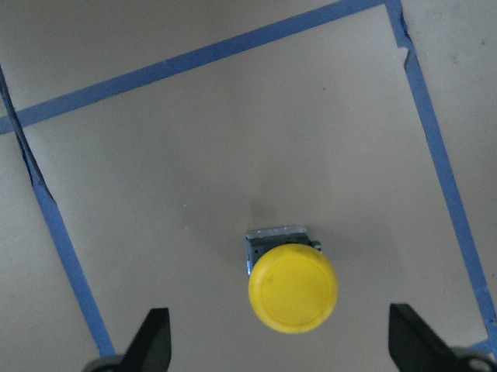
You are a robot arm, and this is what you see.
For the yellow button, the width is four centimetres.
